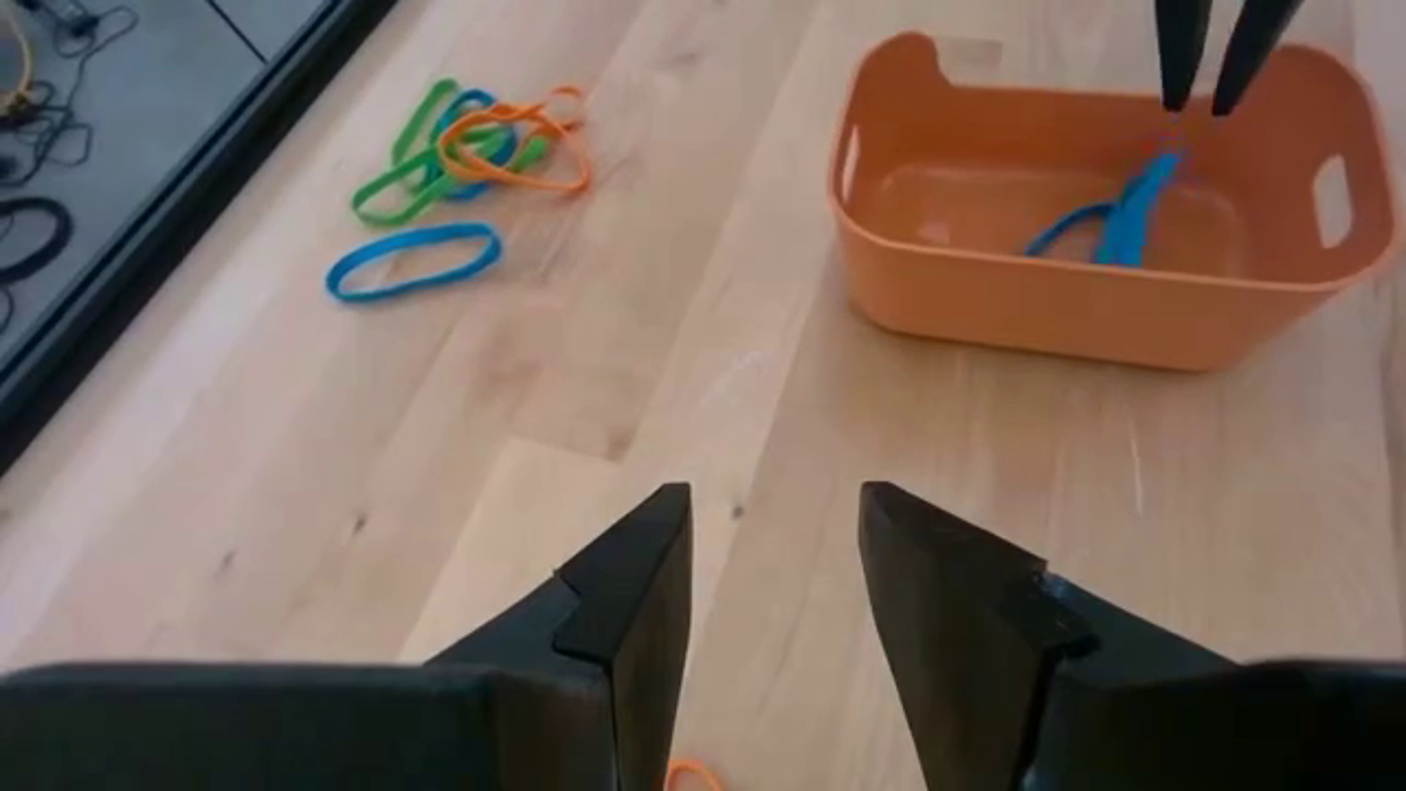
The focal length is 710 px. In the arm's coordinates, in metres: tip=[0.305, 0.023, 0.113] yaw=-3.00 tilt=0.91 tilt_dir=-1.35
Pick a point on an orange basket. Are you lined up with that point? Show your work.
Orange basket: at (969, 163)
Where the gripper would land if it went straight down: (788, 679)
Gap right in the picture ≈ 0.085 m
Gap up in the picture ≈ 0.191 m
Picture right, in the arm's axes = (cos(yaw), sin(yaw)) = (cos(-3.00), sin(-3.00)) = (-0.990, -0.141)
Picture up, in the arm's axes = (-sin(yaw), cos(yaw)) = (0.141, -0.990)
Move = gap right * picture right + gap up * picture up = 0.085 * (-0.990, -0.141) + 0.191 * (0.141, -0.990) = (-0.057, -0.201) m
Goal = tip + move = (0.305, 0.023) + (-0.057, -0.201) = (0.248, -0.178) m
Distance to move = sqrt((-0.057)^2 + (-0.201)^2) = 0.209 m
Lined up (within 0.02 m)? 0.209 >= 0.02, so no
